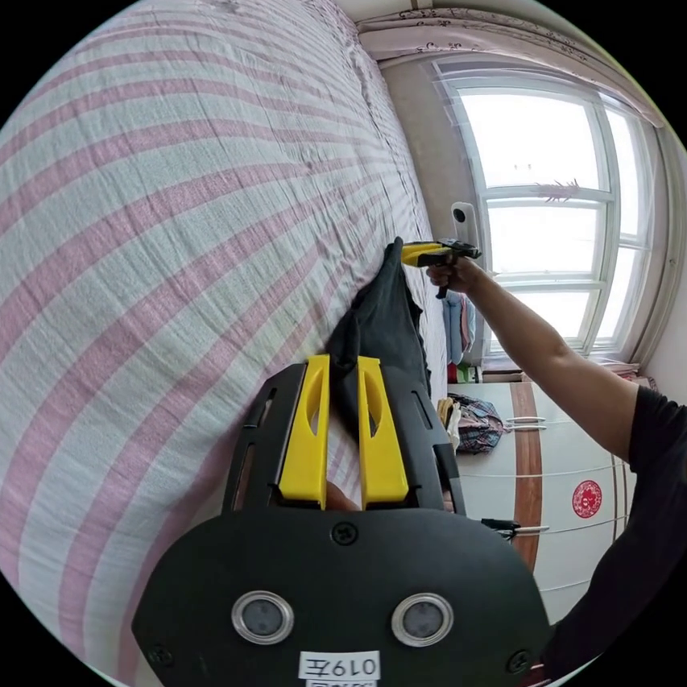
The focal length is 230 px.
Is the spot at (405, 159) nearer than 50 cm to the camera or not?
no
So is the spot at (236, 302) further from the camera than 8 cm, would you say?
yes
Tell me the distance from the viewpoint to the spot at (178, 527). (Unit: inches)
2.8 in
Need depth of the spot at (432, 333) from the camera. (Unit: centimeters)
87.3 cm
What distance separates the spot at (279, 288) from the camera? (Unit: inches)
5.7 in
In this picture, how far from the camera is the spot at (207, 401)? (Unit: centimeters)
9.8 cm
